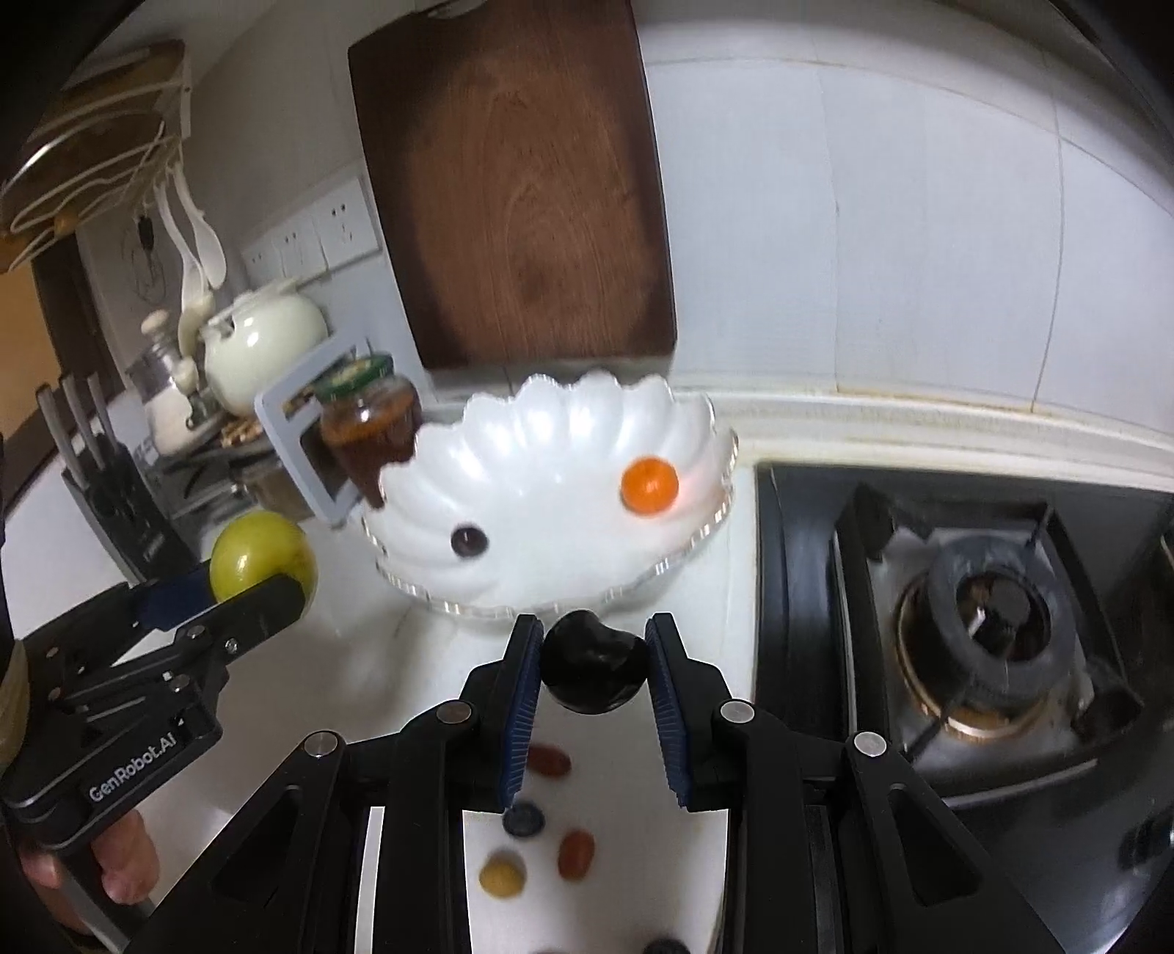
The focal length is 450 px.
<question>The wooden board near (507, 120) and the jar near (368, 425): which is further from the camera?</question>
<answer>the jar</answer>
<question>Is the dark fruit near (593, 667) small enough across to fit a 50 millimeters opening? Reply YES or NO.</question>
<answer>YES</answer>
